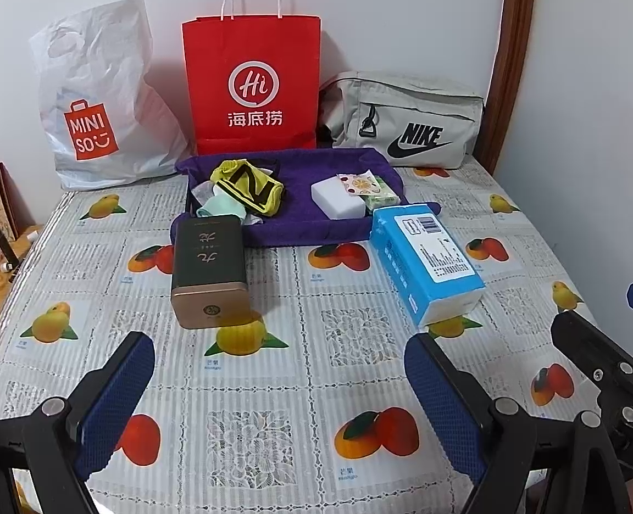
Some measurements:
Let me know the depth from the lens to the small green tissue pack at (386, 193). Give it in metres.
About 0.515 m
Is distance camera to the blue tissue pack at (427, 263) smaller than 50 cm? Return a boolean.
True
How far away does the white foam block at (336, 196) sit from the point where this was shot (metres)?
About 0.491 m
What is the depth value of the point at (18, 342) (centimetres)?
About 28.2 cm
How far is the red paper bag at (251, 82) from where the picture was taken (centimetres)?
About 50.2 cm
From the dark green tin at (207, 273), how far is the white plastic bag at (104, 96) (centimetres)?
About 32.6 cm
